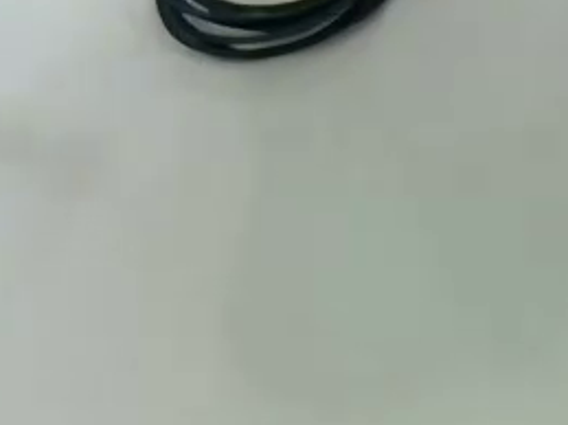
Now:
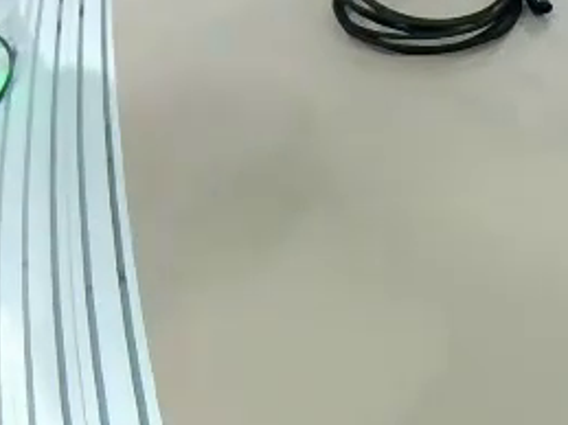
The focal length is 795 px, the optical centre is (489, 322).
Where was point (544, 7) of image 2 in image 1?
out of view
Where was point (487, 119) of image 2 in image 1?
[371, 159]
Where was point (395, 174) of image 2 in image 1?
[259, 275]
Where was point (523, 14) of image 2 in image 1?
out of view
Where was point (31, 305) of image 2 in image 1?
out of view
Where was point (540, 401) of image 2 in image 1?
out of view
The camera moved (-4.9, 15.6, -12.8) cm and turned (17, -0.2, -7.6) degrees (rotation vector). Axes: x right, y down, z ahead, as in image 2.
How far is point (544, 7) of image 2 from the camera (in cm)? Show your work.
In image 1: out of view, so can't triangulate
Depth ≈ 55.8 cm
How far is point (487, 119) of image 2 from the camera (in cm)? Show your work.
In image 1: (371, 159)
Lens distortion: small
Corrected for the turn = (371, 159) rotated by (-17, 0.2, 7.6) degrees = (383, 383)
Parallax in y = 383 - 119 = 264 px
Pixels from centre = 383 - 322 = 61 px
Depth = (focal length · move down - pixels from centre · move ahead) / parallax = (795 · 15.6 - 61 · (-12.8)) / 264 = (12402 - (-780.8)) / 264 = 13182.8 / 264 = 49.9 cm
